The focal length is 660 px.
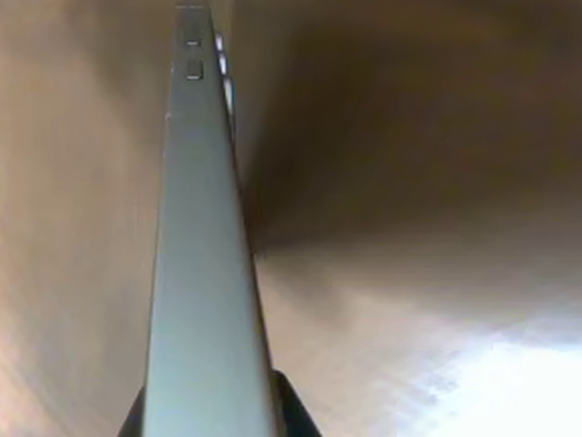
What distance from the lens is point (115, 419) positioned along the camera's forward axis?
0.241m

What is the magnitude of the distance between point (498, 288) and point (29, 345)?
0.714 feet

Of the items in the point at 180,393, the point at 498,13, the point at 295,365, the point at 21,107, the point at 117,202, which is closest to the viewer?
the point at 180,393

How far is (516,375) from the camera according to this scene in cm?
13.9

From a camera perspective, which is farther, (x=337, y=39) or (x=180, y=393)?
(x=337, y=39)

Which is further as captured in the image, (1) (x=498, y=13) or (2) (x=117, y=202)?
(2) (x=117, y=202)

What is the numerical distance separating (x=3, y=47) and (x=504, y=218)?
0.222m

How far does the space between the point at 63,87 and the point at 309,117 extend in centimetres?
11.8

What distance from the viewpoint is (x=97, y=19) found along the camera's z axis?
21.6 cm

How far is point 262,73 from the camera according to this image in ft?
0.563

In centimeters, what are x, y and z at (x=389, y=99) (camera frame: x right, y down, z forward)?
(2.1, -2.6, 14.8)

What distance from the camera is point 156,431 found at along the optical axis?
0.210ft

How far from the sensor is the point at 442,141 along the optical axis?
0.142 metres

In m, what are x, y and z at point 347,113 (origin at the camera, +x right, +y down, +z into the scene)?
(0.013, -0.025, 0.157)

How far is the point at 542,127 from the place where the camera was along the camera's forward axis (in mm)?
129

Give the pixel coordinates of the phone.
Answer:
(200,240)

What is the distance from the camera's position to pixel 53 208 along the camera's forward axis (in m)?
0.252

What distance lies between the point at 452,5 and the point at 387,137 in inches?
1.21
